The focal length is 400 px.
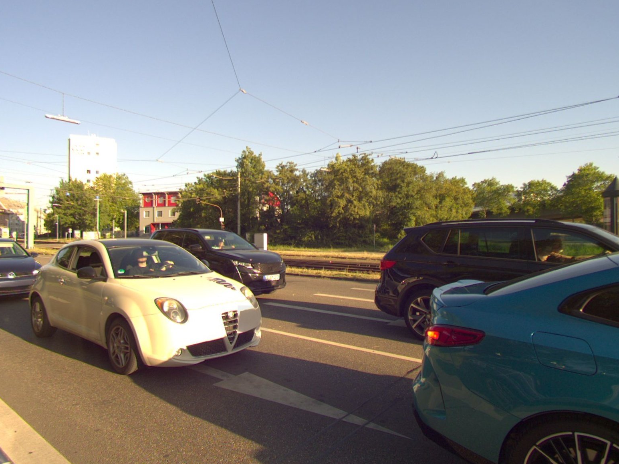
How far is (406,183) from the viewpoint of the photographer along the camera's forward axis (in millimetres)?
51248

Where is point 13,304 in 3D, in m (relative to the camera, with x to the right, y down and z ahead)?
(-6.51, 1.55, 8.43)

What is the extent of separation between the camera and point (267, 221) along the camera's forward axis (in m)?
59.5

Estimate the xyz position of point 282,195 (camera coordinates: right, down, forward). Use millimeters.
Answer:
(-3864, -5059, 56474)

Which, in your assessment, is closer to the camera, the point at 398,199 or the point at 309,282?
the point at 309,282

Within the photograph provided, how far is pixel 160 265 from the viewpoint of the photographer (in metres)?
6.12

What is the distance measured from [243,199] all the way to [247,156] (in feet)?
21.9

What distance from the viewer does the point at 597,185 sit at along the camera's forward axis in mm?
74639

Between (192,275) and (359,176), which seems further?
(359,176)

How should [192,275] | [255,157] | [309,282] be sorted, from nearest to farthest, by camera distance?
1. [192,275]
2. [309,282]
3. [255,157]

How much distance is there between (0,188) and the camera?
1364 inches

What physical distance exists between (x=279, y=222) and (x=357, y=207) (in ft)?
54.1

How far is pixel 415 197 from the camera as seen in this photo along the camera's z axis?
48.0 metres

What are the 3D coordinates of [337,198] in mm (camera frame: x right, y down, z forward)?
(3622, -4189, 51385)

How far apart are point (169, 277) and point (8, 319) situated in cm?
457

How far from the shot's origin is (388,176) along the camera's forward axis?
51713 mm

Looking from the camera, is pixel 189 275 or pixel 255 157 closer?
pixel 189 275

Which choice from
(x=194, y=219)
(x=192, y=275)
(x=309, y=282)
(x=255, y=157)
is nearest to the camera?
(x=192, y=275)

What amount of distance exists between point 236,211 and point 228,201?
211 centimetres

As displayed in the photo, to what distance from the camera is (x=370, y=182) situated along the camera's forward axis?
4933 centimetres

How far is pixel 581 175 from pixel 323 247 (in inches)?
2149

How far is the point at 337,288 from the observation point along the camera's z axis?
11.5 meters

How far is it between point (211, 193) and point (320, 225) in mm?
20993
